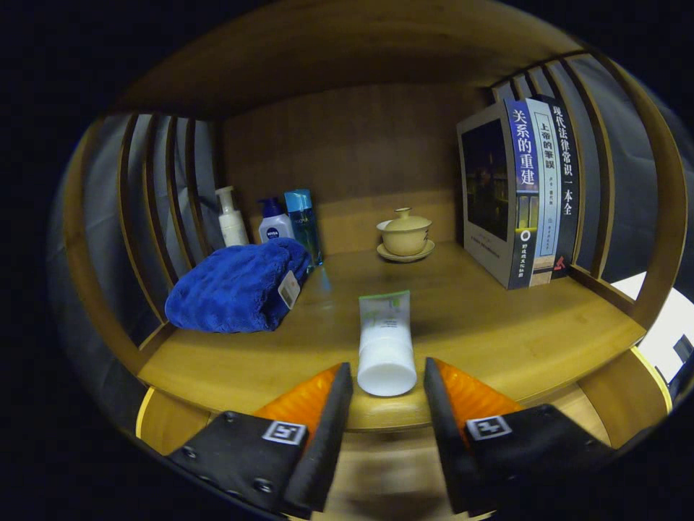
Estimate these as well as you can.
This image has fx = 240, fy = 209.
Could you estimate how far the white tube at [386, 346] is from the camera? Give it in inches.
Approx. 5.8 inches.
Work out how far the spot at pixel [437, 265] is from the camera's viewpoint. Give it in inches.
Approx. 13.6 inches.
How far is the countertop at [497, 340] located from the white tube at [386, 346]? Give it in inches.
Approx. 4.6 inches.
